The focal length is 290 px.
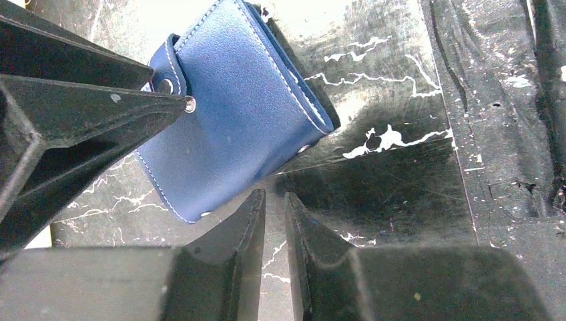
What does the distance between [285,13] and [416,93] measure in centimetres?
6.8

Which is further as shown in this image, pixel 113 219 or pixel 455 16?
pixel 113 219

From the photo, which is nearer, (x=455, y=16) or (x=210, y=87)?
(x=455, y=16)

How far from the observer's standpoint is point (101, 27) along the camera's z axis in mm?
180

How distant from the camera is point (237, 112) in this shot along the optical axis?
133 mm

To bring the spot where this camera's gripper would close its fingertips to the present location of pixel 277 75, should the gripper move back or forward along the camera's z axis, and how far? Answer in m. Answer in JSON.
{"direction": "back", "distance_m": 0.028}

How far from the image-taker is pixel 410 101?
118 mm

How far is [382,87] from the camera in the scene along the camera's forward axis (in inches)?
4.77

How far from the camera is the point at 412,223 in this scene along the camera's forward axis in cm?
12.9

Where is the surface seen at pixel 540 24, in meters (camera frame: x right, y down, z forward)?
(0.093, -0.049, 0.101)

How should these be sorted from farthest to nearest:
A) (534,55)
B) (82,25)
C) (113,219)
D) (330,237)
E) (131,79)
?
1. (113,219)
2. (82,25)
3. (131,79)
4. (534,55)
5. (330,237)

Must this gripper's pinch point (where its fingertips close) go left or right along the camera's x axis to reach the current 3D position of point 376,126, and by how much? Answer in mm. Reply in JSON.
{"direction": "right", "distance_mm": 45}

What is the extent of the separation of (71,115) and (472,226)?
0.149 metres

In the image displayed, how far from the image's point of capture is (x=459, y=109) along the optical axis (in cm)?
12.3

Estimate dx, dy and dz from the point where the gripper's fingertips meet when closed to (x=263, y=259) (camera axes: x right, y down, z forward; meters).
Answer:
(-0.006, 0.039, 0.021)

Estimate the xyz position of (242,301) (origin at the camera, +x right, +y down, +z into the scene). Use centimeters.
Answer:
(-0.8, 3.1, 6.5)

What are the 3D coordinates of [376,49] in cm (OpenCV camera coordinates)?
(4.1, -4.7, 11.8)

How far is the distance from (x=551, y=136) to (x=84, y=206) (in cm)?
29.9

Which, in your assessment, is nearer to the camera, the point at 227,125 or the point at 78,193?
the point at 78,193

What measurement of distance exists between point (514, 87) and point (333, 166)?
0.255 feet

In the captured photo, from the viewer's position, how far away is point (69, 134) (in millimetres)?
73

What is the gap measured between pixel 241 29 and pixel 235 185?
0.073 meters

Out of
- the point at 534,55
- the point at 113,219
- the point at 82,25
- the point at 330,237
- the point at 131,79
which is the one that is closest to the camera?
the point at 330,237

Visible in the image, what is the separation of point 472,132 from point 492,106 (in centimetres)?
1.2

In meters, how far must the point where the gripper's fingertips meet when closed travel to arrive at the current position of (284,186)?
0.009

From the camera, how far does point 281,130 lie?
12.6 centimetres

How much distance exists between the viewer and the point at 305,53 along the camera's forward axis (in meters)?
0.131
